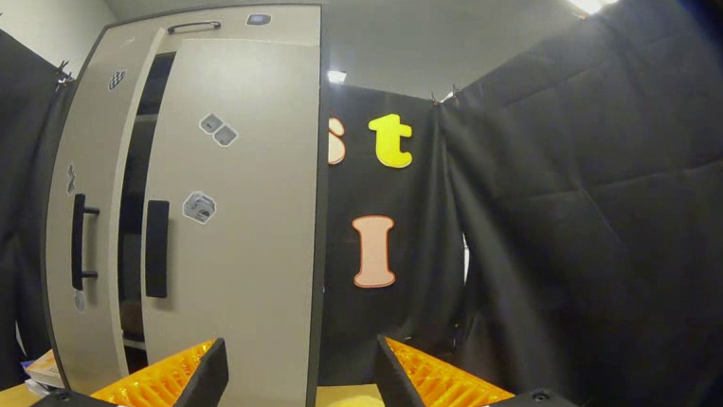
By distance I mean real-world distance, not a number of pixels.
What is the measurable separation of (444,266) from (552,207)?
538 millimetres

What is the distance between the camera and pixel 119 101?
1.245 ft

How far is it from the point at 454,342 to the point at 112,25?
162.6cm

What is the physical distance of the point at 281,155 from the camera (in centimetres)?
42.3

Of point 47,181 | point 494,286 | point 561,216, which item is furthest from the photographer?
point 494,286

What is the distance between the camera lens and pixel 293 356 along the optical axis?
39.0 cm

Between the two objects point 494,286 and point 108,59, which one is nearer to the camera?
point 108,59

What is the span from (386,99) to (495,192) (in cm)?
70.8

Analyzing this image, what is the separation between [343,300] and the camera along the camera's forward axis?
3.645 feet

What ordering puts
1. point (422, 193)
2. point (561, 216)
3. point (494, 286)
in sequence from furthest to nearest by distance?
point (422, 193), point (494, 286), point (561, 216)

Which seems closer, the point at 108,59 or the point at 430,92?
the point at 108,59

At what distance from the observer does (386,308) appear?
1144 millimetres

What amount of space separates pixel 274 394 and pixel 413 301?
0.881 metres

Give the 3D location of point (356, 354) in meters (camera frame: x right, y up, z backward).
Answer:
(0.007, -0.676, -1.074)

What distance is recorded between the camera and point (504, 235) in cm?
95.8

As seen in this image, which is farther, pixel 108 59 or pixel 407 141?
pixel 407 141

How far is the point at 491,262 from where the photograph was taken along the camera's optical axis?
985 mm

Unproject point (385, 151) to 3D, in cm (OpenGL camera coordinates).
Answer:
(10.7, 25.4, -129.3)

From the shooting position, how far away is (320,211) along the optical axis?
0.428m

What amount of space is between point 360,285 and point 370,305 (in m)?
0.100

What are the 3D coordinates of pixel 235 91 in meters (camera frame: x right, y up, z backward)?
(-0.188, 0.202, -0.414)

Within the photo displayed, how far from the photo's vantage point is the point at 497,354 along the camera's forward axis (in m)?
0.862

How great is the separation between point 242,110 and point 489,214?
0.923 m
